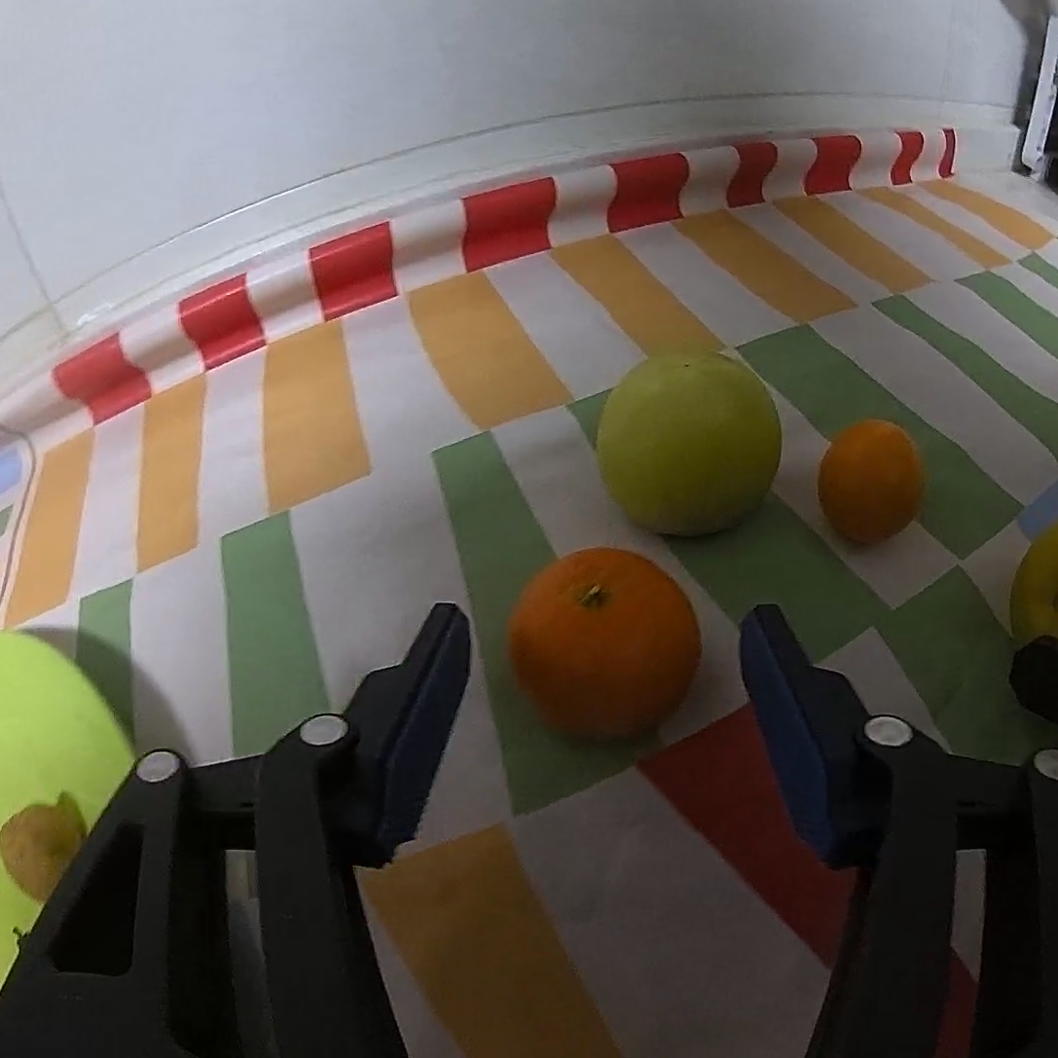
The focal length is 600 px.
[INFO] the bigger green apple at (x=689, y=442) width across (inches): 2
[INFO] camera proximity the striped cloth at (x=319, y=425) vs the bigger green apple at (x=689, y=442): bigger green apple
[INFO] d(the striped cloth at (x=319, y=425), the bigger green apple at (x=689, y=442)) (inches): 5
